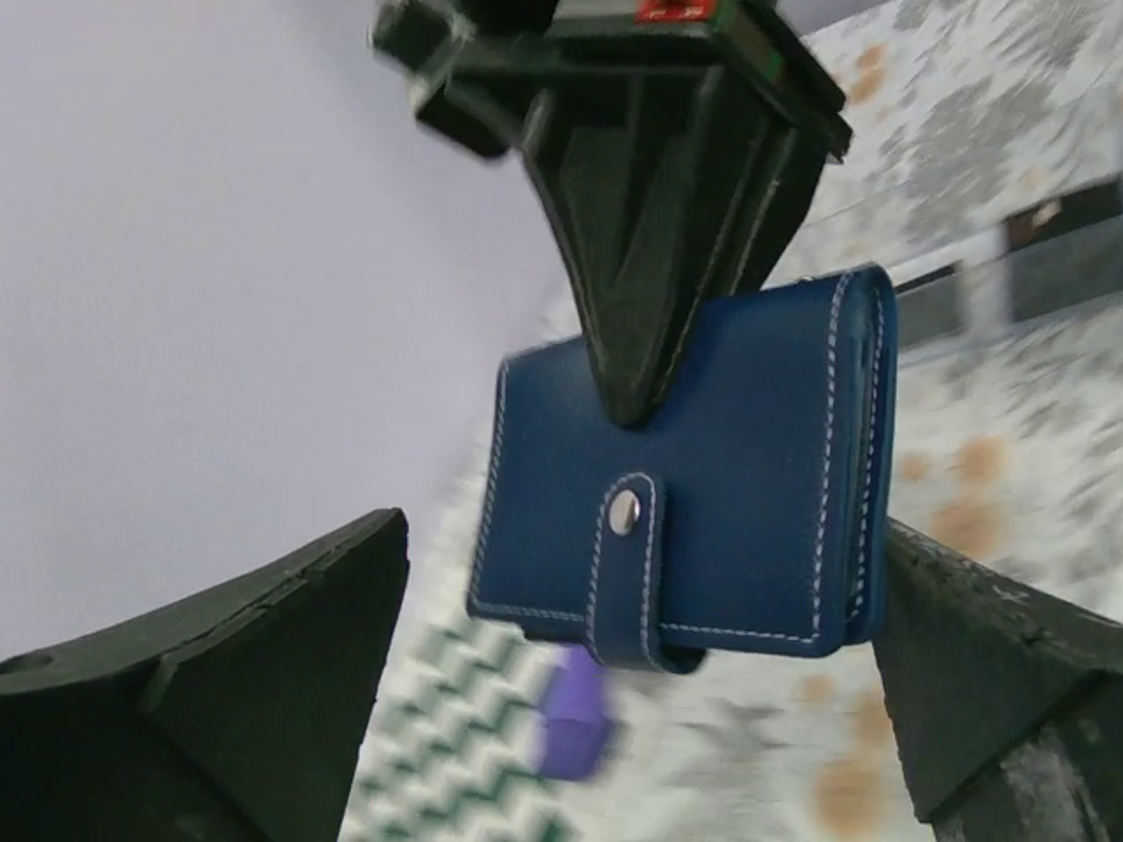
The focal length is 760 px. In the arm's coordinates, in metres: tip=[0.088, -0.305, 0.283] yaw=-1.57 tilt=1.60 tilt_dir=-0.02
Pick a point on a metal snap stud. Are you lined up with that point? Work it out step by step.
Metal snap stud: at (625, 500)
Where the gripper would land if lowered vertically: (669, 552)
Error right in the picture ≈ -0.008 m
Error up in the picture ≈ 0.014 m
Picture right, in the arm's axes = (cos(yaw), sin(yaw)) = (cos(-1.57), sin(-1.57)) = (0.001, -1.000)
Picture up, in the arm's axes = (-sin(yaw), cos(yaw)) = (1.000, 0.001)
Move = error right * picture right + error up * picture up = -0.008 * (0.001, -1.000) + 0.014 * (1.000, 0.001) = (0.014, 0.008) m
New position = tip + move = (0.088, -0.305) + (0.014, 0.008) = (0.102, -0.297) m
Length of the move = sqrt(0.014^2 + 0.008^2) = 0.016 m
Lined up (within 0.02 m)? 0.016 < 0.02, so yes
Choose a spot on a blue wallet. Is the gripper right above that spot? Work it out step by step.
Blue wallet: at (681, 542)
Where the gripper would land if lowered vertically: (669, 552)
Error right in the picture ≈ 0.003 m
Error up in the picture ≈ 0.001 m
Picture right, in the arm's axes = (cos(yaw), sin(yaw)) = (cos(-1.57), sin(-1.57)) = (0.001, -1.000)
Picture up, in the arm's axes = (-sin(yaw), cos(yaw)) = (1.000, 0.001)
Move = error right * picture right + error up * picture up = 0.003 * (0.001, -1.000) + 0.001 * (1.000, 0.001) = (0.001, -0.003) m
New position = tip + move = (0.088, -0.305) + (0.001, -0.003) = (0.089, -0.308) m
Length of the move = sqrt(0.001^2 + (-0.003)^2) = 0.003 m
Lined up (within 0.02 m)? 0.003 < 0.02, so yes
